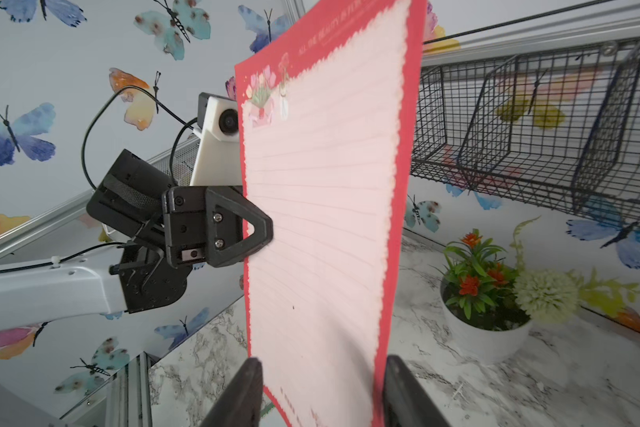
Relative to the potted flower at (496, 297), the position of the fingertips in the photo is lower.
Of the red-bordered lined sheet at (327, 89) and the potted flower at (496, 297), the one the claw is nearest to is the red-bordered lined sheet.
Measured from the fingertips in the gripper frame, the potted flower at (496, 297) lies 0.250 m right, 0.164 m down and 0.227 m forward.
